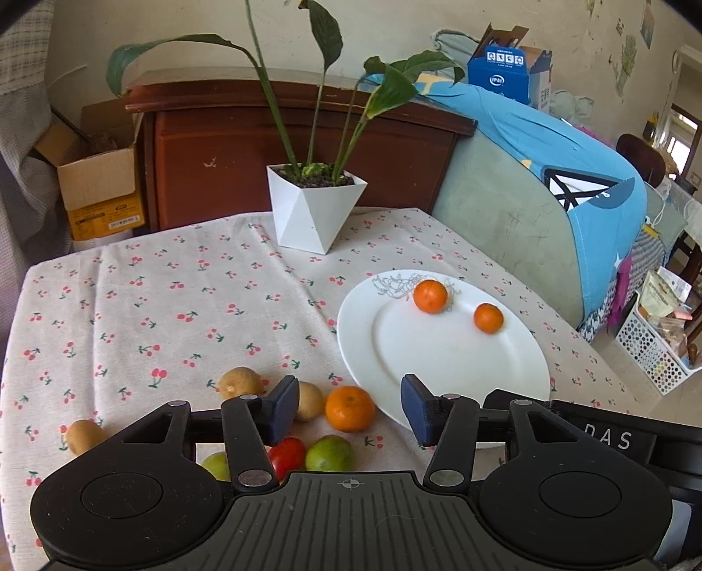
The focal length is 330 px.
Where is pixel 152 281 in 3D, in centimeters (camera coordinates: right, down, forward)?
(-19.0, -2.1, 27.0)

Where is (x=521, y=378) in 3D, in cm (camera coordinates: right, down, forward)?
(15.3, 6.7, 26.4)

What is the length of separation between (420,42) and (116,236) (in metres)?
0.842

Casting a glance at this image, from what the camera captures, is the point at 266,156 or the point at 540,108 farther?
the point at 540,108

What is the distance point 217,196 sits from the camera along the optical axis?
1.137 feet

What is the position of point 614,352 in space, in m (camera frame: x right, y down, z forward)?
(0.975, 0.181, 0.923)

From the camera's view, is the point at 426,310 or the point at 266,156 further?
the point at 266,156

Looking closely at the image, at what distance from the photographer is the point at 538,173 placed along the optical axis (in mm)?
381

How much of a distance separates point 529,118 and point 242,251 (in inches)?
17.00

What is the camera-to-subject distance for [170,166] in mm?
290

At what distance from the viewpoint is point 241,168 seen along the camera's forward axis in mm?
338

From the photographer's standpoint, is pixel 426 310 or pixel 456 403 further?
pixel 426 310

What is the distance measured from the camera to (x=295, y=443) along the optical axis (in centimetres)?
17.6

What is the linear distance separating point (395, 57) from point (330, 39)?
0.534 metres

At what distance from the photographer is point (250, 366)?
23.0 centimetres

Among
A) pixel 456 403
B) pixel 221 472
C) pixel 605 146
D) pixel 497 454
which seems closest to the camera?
pixel 456 403

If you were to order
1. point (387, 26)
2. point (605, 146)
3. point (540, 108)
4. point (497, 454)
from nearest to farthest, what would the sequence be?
point (497, 454), point (605, 146), point (540, 108), point (387, 26)

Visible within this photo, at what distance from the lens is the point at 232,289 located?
289mm

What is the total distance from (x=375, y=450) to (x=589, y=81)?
1.797m

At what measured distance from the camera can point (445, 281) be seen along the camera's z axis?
1.131 ft

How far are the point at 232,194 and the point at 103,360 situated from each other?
241 millimetres

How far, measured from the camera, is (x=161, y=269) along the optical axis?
287 mm
